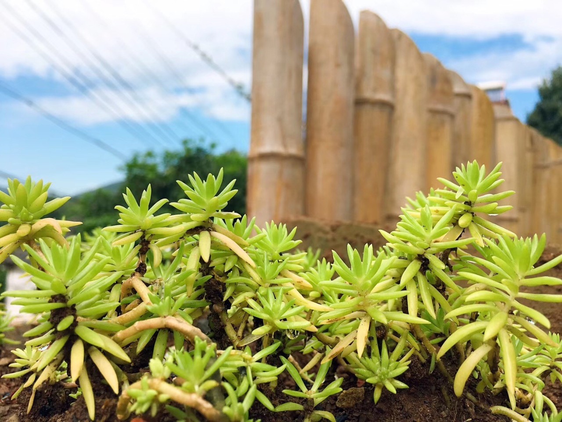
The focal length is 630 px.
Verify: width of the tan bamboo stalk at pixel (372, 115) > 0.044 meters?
Yes
